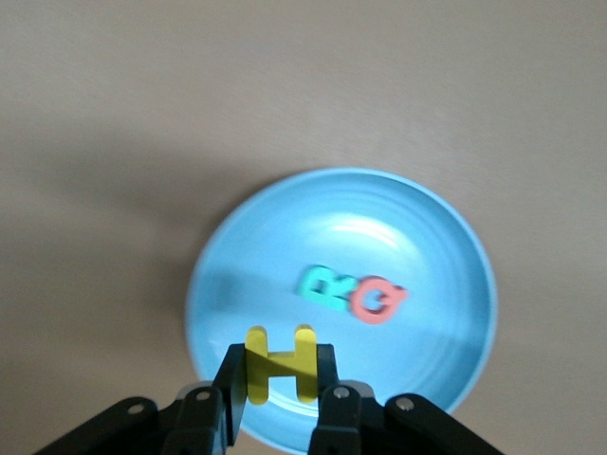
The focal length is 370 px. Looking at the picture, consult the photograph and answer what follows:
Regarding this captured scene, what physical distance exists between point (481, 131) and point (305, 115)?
0.12 m

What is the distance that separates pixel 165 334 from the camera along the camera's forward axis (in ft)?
0.82

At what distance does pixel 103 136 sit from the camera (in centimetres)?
22.7

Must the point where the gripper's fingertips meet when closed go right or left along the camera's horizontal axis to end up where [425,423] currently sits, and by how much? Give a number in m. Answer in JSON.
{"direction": "right", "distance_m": 0.044}

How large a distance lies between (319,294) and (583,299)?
0.20m

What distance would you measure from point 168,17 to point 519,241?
0.27 meters

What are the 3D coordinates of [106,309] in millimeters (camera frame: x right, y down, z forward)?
(-134, 54, 245)

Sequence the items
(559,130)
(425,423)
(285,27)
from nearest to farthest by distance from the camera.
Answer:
(425,423)
(285,27)
(559,130)

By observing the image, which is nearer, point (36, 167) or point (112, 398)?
point (36, 167)

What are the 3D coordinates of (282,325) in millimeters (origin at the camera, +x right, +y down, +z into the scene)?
(-16, 66, 249)

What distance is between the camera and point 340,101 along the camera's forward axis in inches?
9.16

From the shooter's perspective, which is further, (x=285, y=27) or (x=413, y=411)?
(x=285, y=27)

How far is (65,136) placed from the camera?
0.23 meters

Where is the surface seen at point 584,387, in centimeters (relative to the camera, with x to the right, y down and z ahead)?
(21.4, 12.1, 27.9)

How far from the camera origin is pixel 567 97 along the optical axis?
9.48 inches

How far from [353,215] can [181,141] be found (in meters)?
0.12

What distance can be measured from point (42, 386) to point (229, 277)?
0.15 metres

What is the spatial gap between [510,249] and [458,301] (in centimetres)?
5.3

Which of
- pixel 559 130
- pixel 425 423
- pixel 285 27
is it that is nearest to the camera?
pixel 425 423

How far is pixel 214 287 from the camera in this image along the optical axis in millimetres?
233

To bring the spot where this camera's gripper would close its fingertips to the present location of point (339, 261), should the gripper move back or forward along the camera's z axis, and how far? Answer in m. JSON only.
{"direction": "forward", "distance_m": 0.080}

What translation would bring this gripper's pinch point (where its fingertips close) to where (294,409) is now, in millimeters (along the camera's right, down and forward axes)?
(3, 67, 92)

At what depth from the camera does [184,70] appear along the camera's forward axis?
22.4 cm

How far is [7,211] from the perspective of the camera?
231 mm

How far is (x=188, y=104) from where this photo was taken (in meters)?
0.23

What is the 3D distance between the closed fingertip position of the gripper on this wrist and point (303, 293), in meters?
0.08

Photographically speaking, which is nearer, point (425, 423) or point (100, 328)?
point (425, 423)
